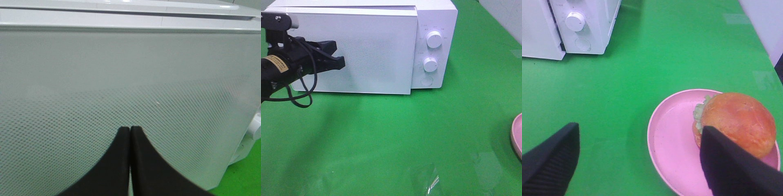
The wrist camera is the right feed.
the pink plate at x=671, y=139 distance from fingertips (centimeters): 27.2
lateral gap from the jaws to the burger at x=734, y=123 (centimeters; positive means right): 12.5
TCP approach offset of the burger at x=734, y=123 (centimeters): 15.2
